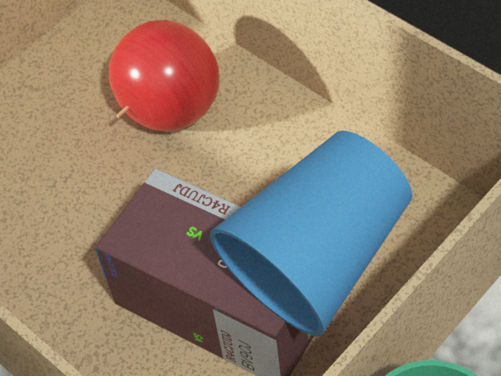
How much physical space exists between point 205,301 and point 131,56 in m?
0.197

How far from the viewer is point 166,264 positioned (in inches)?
25.50

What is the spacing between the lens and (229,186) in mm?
764

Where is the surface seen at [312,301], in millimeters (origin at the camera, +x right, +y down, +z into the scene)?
(32, 57, 557)

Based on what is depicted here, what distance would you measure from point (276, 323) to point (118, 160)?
219 millimetres

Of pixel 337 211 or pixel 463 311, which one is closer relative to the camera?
pixel 337 211

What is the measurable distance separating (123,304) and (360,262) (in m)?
0.194

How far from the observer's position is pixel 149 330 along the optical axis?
70.4 cm

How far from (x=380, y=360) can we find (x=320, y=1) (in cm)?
25.1

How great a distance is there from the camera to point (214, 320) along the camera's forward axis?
64.7cm

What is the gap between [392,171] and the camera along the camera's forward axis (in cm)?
58.7

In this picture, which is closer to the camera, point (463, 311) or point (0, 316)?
point (0, 316)

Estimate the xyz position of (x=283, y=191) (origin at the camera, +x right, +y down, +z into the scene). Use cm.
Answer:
(1.8, 0.2, 57.8)

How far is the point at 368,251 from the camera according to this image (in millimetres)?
582

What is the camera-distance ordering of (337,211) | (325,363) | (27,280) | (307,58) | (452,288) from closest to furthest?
(337,211)
(452,288)
(325,363)
(27,280)
(307,58)

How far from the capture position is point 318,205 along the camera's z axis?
1.866 ft

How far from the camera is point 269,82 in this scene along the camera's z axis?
0.815 metres
